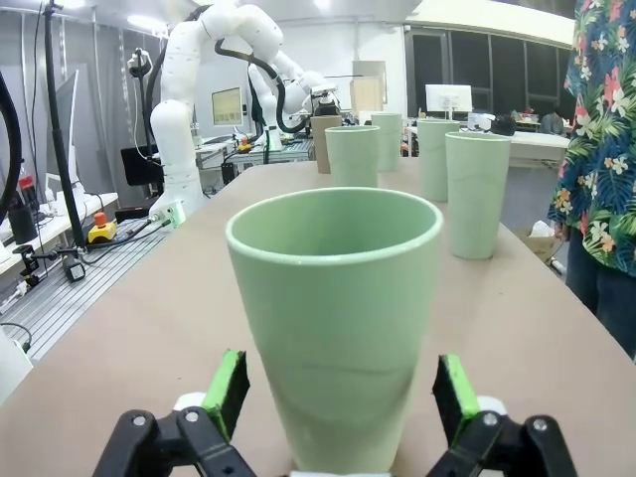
what depth is point (539,46) at
A) 444 centimeters B) 139 centimeters C) 249 centimeters
=> A
How far does point (539,46) sit from point (329,146)?
A) 1087 centimeters B) 627 centimeters
=> B
distance camera point (596,347)
A) 26 centimeters B) 52 centimeters C) 7 centimeters D) 13 centimeters
=> A
From where this photo was taken, how far away is point (149,423)?
A) 8 centimeters B) 5 centimeters
=> A
What's the distance to point (329,146) from the camera position?
A) 54 centimeters B) 115 centimeters
=> A
quick q: point (363,366) farther from cam than point (499,36)?
A) No B) Yes
=> A
